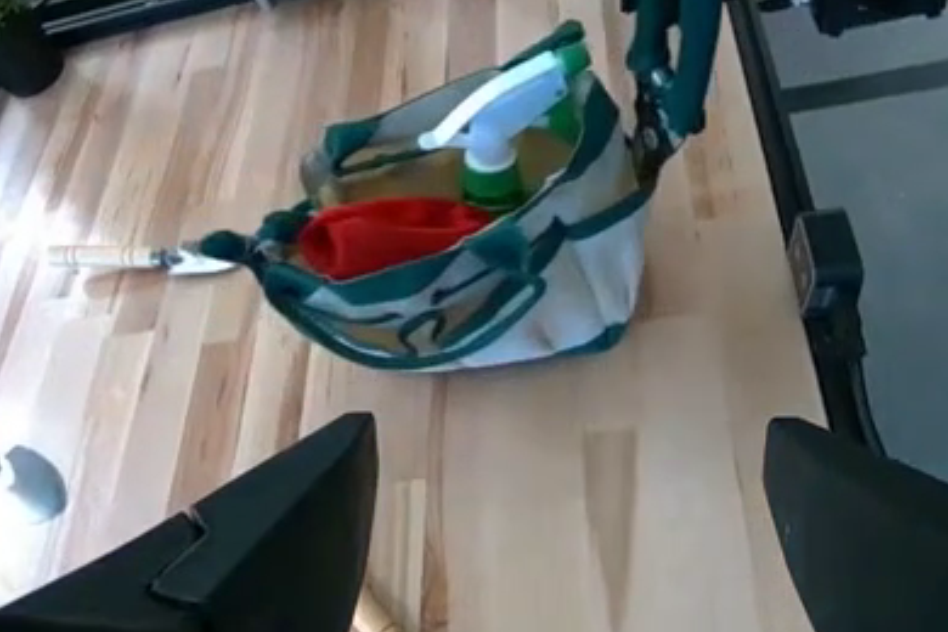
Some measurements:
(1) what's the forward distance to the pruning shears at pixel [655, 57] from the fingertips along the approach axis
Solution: About 25 centimeters
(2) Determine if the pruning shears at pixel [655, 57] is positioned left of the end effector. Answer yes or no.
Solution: No
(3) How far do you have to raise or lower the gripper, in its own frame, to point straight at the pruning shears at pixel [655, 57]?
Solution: 5 centimeters up
